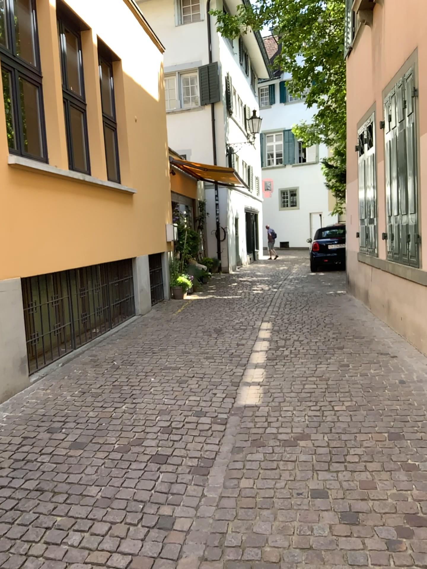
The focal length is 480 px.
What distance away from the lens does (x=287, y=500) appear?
8.13ft

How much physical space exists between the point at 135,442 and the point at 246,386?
1320 mm

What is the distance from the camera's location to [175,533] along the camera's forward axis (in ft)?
7.42

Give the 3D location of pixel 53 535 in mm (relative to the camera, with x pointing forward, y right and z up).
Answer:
(2270, -766, -1204)

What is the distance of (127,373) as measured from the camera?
4652mm

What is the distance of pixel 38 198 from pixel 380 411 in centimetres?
355

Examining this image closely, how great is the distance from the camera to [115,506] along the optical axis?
2.49m

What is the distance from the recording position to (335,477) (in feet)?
8.68

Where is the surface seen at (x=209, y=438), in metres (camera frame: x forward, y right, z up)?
(3.27, -0.04, -1.06)

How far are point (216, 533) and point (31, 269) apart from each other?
3120mm

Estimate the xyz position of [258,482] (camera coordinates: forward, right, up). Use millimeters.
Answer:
(2670, 244, -1118)

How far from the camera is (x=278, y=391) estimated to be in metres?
4.09

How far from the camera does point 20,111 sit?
4.30 meters

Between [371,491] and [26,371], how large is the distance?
3.20m

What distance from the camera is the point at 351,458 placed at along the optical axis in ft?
9.35

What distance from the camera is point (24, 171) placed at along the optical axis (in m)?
4.41

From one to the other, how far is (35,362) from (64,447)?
1.89m
